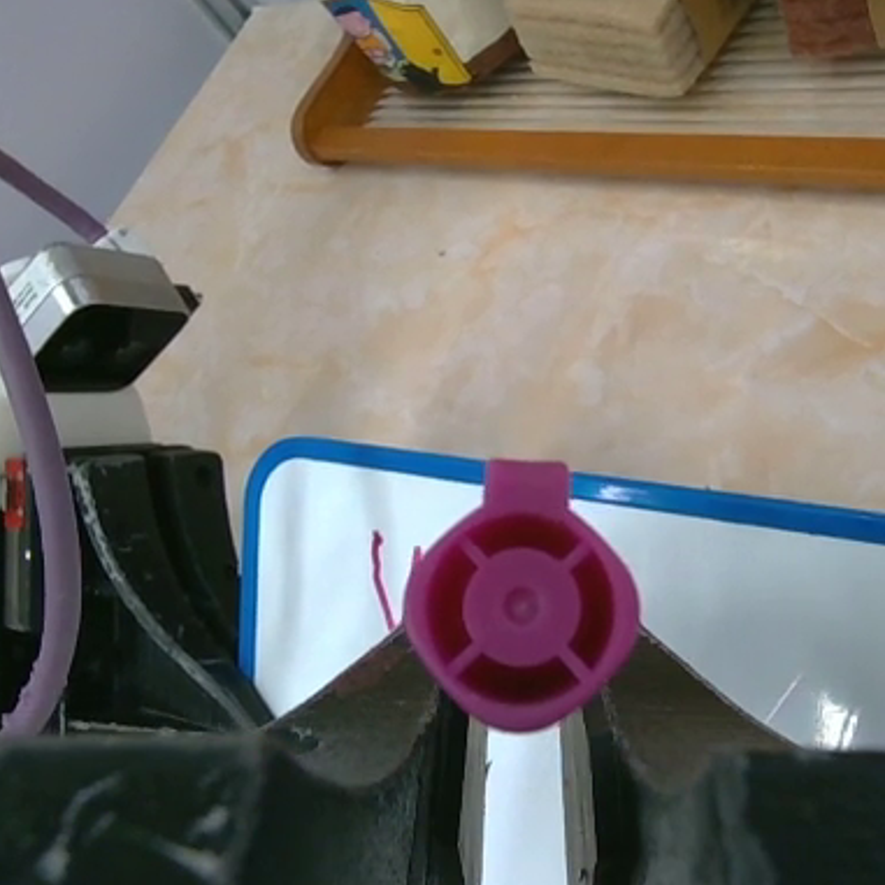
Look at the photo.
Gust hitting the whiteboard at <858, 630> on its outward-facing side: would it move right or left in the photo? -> Left.
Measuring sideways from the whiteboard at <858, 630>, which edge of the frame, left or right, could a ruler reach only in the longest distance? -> Left.
